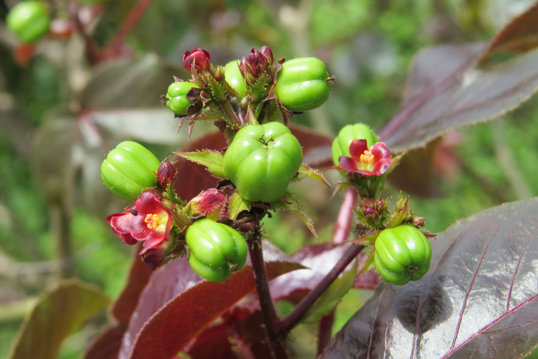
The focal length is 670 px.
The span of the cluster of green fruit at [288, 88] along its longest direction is 3 centimeters.
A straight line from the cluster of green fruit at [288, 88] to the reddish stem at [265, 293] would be 3 centimeters long.
